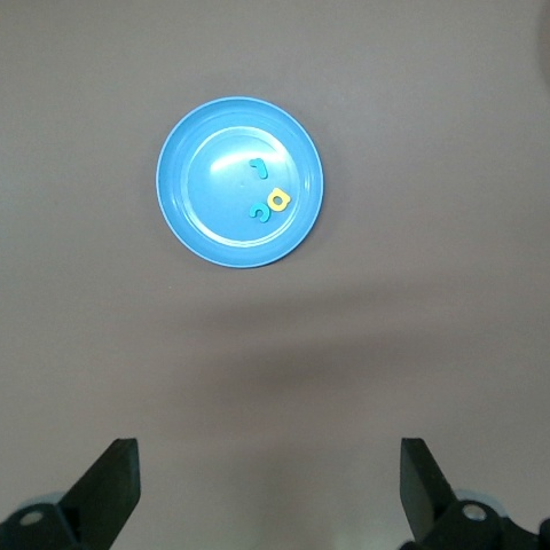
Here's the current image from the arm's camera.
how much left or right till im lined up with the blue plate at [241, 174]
Left: 61 mm
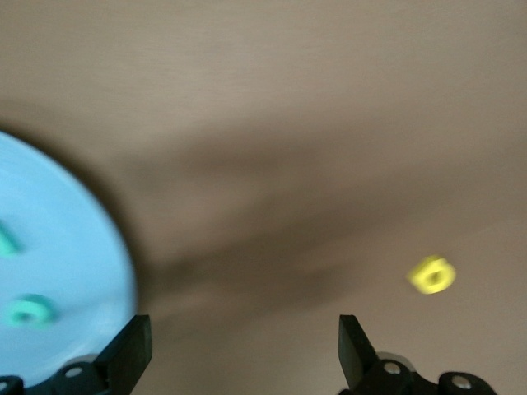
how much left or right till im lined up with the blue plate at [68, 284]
Left: 116 mm
